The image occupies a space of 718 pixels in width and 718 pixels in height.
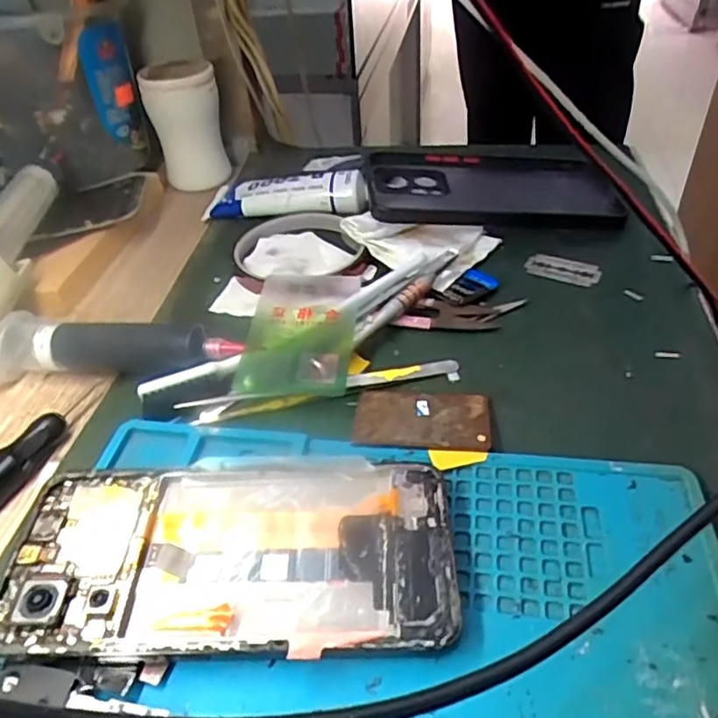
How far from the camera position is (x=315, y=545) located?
0.738 ft

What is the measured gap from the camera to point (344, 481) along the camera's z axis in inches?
9.57

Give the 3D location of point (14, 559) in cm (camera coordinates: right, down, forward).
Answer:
(-12.5, 7.3, 22.1)

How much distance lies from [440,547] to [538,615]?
39mm

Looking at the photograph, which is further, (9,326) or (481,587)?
(9,326)

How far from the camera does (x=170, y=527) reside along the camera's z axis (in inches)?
9.18

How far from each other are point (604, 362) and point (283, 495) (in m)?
0.170

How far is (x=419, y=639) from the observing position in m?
0.195

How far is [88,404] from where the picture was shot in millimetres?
305

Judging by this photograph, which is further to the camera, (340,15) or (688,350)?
(340,15)

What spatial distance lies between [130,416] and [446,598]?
166 mm

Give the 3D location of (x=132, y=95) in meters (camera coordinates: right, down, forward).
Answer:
(-0.165, -0.192, 0.444)

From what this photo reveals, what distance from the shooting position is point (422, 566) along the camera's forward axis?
21.2cm

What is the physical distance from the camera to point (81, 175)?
441 mm

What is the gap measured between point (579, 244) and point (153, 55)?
1.209ft

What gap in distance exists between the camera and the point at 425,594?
205 mm

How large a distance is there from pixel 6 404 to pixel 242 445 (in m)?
0.135

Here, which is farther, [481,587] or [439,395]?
[439,395]

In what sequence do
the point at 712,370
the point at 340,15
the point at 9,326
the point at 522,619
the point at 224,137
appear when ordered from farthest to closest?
the point at 340,15 > the point at 224,137 > the point at 9,326 > the point at 712,370 > the point at 522,619

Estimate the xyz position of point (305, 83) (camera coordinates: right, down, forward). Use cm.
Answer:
(-10.1, -51.7, 114.3)

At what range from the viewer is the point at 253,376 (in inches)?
11.58

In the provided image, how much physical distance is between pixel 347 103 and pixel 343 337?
94.5cm

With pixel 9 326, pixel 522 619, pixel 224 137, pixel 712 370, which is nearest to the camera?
pixel 522 619
